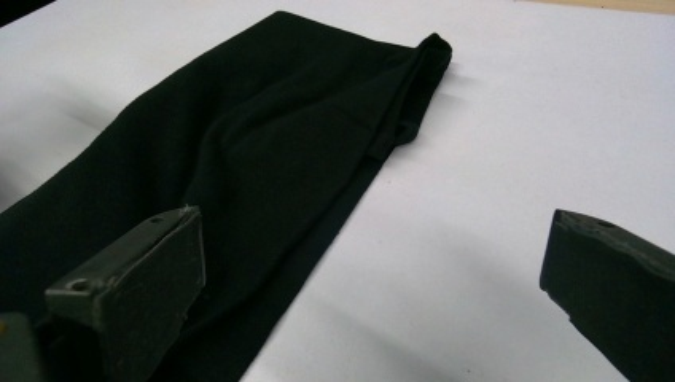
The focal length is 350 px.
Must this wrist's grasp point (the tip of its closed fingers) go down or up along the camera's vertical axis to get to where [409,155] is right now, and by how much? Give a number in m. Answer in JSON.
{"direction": "up", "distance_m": 0.029}

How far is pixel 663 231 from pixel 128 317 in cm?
21.6

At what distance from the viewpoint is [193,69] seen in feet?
0.88

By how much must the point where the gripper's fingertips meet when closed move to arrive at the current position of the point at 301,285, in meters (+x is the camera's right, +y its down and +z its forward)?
(-0.026, 0.041, 0.060)

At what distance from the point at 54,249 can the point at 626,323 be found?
0.850 ft

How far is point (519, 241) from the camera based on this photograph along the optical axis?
0.17 meters

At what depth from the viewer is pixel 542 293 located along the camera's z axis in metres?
0.15

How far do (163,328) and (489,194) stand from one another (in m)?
0.17

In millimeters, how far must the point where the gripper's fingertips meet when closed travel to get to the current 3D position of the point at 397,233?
77

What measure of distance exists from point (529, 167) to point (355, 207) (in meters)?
0.10

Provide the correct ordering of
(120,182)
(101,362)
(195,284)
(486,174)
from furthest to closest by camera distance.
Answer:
(120,182)
(486,174)
(195,284)
(101,362)

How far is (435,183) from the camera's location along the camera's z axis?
200mm

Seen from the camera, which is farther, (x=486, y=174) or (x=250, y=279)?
(x=486, y=174)

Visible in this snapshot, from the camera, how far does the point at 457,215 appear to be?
0.607 ft

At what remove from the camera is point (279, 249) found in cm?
18.5

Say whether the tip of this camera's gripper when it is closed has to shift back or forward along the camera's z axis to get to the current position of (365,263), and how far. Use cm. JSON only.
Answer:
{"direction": "forward", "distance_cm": 6.4}

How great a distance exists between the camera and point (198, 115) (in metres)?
0.25

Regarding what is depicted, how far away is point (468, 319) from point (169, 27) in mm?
423

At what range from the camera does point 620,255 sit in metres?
0.07

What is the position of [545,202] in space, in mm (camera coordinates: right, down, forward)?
(110, 6, 181)

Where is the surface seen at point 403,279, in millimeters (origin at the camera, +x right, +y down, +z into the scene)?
(32, 43, 168)

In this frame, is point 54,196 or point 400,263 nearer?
point 400,263

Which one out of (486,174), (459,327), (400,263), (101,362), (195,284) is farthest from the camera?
(486,174)

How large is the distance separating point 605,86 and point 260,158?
0.768ft

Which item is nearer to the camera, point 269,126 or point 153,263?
point 153,263

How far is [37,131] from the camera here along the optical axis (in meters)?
0.30

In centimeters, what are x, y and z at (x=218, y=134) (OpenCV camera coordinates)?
(-8.4, -4.0, 24.5)
